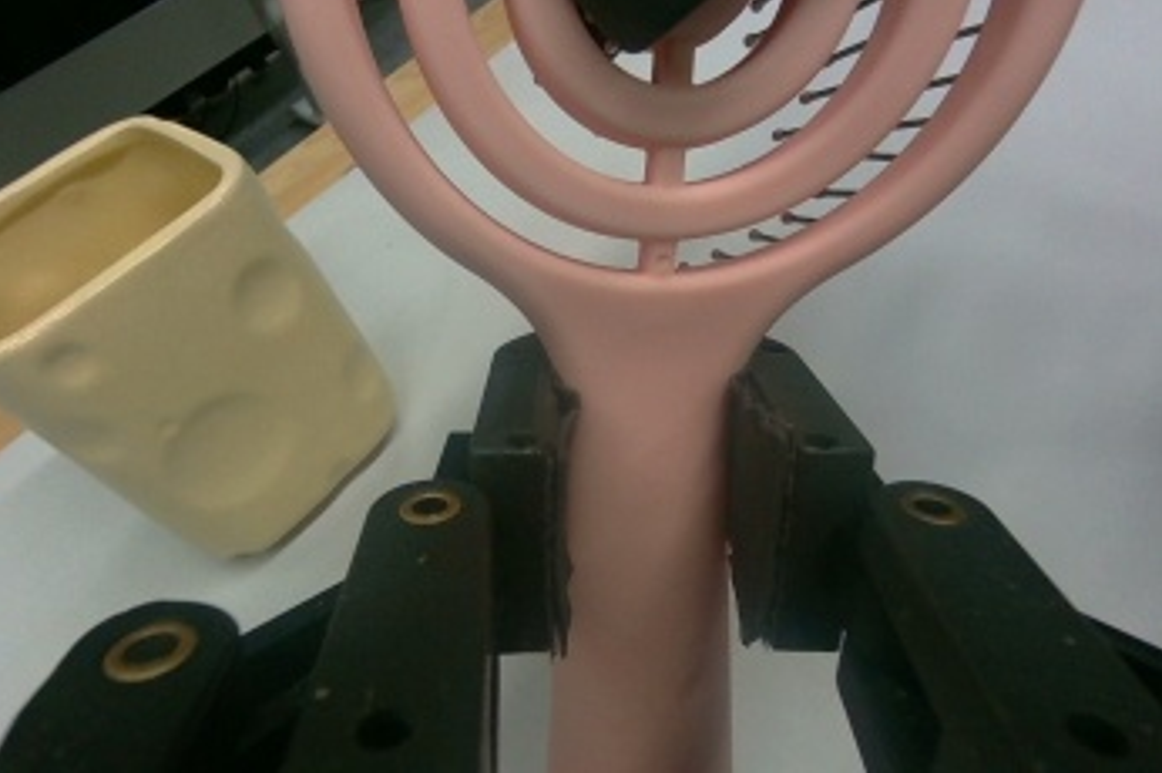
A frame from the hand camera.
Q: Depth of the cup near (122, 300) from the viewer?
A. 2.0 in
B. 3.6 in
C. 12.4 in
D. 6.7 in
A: D
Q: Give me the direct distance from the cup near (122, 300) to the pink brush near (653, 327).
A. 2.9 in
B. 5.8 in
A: B
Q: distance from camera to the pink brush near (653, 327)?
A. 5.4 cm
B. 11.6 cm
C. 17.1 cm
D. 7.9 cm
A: D
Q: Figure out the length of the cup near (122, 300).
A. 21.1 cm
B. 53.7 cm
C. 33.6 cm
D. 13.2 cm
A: D
